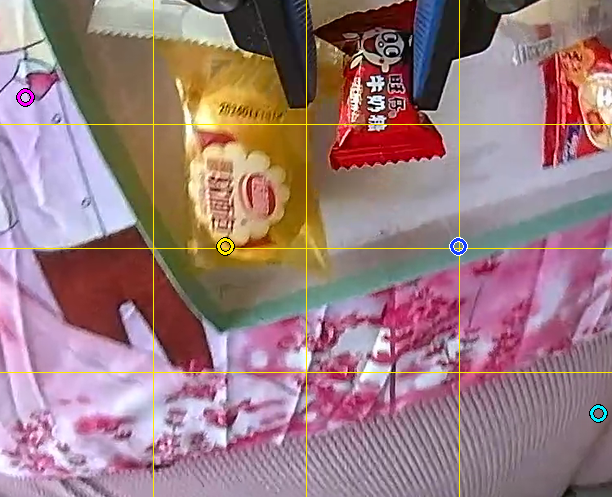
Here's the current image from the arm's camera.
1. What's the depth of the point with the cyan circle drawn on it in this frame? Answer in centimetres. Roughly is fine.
45 cm
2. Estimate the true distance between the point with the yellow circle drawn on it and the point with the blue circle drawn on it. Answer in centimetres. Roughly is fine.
12 cm
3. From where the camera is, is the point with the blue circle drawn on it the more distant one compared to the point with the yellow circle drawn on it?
yep
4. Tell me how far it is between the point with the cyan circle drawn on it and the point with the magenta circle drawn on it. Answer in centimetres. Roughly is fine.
56 cm
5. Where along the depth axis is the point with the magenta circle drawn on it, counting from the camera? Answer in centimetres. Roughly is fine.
18 cm
